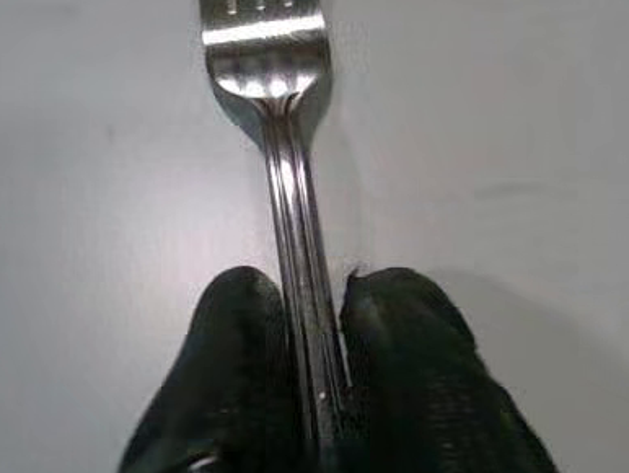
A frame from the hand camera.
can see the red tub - false
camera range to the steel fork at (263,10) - 118 millimeters
